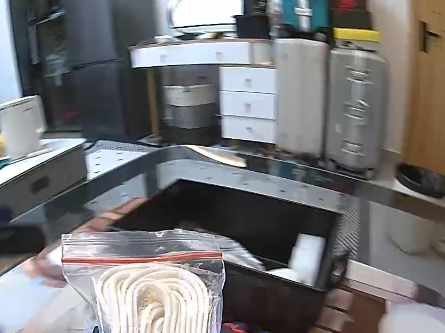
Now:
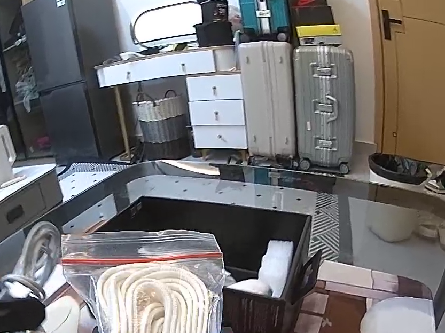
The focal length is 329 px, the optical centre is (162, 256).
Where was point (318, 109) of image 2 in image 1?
[348, 112]
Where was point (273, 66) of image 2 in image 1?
[308, 65]
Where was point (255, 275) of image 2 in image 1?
[285, 265]
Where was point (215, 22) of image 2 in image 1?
[253, 14]
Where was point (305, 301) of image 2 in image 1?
[329, 296]
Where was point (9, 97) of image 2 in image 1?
[40, 70]
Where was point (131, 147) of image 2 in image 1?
[159, 130]
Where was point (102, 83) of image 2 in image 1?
[135, 64]
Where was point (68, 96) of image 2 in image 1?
[100, 74]
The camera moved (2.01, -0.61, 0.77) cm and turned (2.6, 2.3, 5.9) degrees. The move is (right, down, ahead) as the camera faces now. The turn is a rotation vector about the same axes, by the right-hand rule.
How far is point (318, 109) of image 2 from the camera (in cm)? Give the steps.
Same point in image 1: (348, 112)
Lens distortion: too large to triangulate
Estimated depth ~ 152.1 cm
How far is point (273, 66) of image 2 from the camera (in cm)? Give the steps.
Same point in image 1: (308, 65)
Lens distortion: too large to triangulate
Estimated depth ~ 151.0 cm
